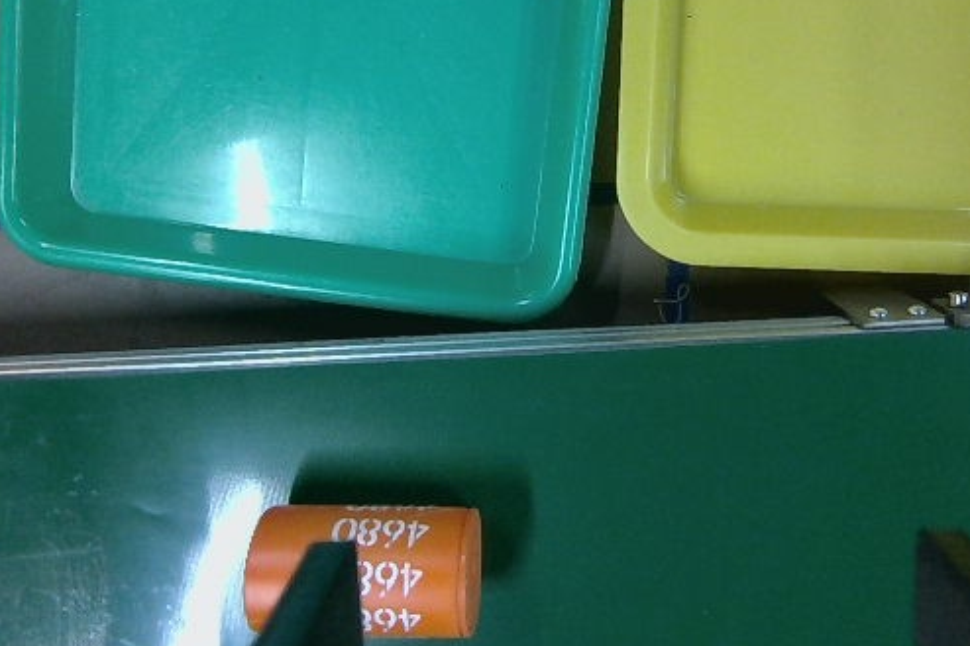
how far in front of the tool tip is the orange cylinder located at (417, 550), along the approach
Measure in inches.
6.1 in

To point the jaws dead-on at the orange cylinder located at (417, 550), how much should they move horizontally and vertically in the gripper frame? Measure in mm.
64 mm to the left / 75 mm down

